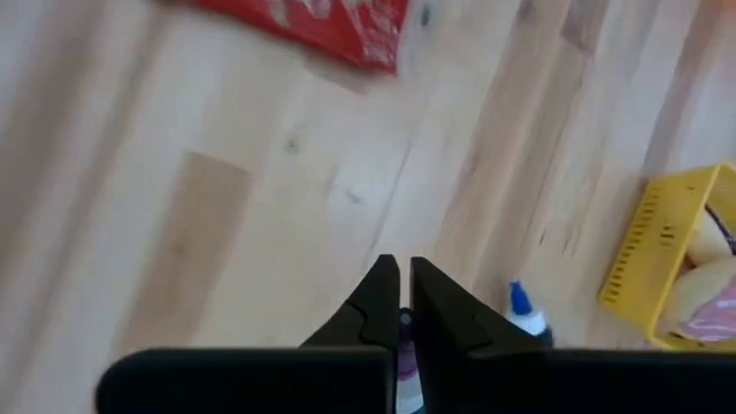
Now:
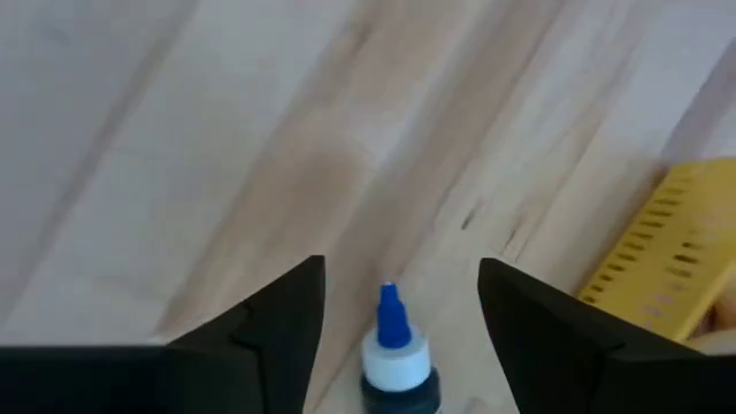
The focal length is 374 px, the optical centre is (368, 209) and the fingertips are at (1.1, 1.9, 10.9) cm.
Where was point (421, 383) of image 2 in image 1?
[543, 331]
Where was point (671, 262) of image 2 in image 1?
[659, 239]
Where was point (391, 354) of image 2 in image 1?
[525, 318]
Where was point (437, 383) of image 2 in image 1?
[549, 331]
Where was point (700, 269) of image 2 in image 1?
[675, 240]
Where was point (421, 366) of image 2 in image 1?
[541, 322]
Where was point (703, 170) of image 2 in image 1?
[666, 182]
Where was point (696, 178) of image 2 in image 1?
[663, 187]
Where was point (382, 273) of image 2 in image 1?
[505, 274]
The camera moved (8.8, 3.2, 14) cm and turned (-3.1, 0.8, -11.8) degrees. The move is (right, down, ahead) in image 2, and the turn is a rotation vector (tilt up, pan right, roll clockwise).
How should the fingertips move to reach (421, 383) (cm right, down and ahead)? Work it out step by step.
Match in image 1: (543, 331)
Lens distortion: small
Without the rotation = (543, 331) rotated by (3.1, -0.8, 11.8) degrees = (508, 340)
Disparity in x = 508 − 421 = 87 px
Pixels from centre = 508 − 368 = 140 px
Depth = (focal length × move right − pixels from centre × move ahead) ÷ disparity = (374 × 8.8 − 140 × 14) ÷ 87 = (3291.2 − 1960) ÷ 87 = 1331.2 ÷ 87 = 15.3 cm
Right of the camera = (x − centre x) × depth ÷ focal length = (421 − 368) × 15.3 ÷ 374 = 2.2 cm
Down from the camera = (y − centre y) × depth ÷ focal length = (383 − 209) × 15.3 ÷ 374 = 7.1 cm
From the fingertips = (right, down, depth) − fingertips = (2.2, 7.1, 15.3) − (1.1, 1.9, 10.9) = (1.1, 5.2, 4.4) cm
If I closed now, would that point be between the fingertips? no
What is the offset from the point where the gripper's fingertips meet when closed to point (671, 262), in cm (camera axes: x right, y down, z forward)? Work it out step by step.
Match in image 1: (659, 239)
Lens distortion: small, but the parallax is too slight for a reliable depth
Depth by eye ≈ 17.0 cm
Right of the camera = (x − centre x) × depth ÷ focal length = (671 − 368) × 17.0 ÷ 374 = 13.8 cm
Down from the camera = (y − centre y) × depth ÷ focal length = (262 − 209) × 17.0 ÷ 374 = 2.4 cm
From the fingertips = (right, down, depth) − fingertips = (13.8, 2.4, 17.0) − (1.1, 1.9, 10.9) = (12.7, 0.5, 6.1) cm
If I closed now, would that point be between the fingertips? no
